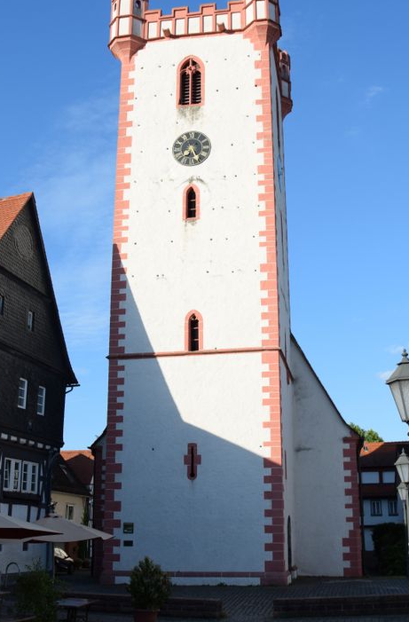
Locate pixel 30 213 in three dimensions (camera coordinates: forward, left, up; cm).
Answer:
(3330, 693, 389)

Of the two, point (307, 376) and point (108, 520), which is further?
point (307, 376)

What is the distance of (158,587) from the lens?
16540mm

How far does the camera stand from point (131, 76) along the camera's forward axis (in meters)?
32.6

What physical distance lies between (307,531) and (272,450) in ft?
20.0

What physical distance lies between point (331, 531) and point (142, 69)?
19066 millimetres

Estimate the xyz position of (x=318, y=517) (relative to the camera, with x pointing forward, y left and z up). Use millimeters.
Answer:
(31370, -4284, -7733)

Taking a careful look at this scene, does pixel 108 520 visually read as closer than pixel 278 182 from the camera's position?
Yes

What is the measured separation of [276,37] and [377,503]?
3519cm

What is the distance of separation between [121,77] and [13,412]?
44.5 feet

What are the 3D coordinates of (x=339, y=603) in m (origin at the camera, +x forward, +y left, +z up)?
(18.39, -2.96, -6.41)

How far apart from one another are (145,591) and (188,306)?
1368cm

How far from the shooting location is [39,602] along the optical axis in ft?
46.2

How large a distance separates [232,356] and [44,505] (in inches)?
410

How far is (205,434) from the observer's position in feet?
90.1

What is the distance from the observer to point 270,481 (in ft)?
87.1

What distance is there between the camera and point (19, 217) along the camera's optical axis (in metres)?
31.9

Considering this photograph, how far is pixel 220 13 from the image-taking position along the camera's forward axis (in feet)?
107

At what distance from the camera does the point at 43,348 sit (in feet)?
111

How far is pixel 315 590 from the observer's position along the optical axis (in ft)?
79.5

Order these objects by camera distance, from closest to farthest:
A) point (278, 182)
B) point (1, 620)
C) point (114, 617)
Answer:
point (1, 620)
point (114, 617)
point (278, 182)

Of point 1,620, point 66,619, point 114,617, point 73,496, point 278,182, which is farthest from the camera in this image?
point 73,496

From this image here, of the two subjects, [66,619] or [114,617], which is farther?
[114,617]
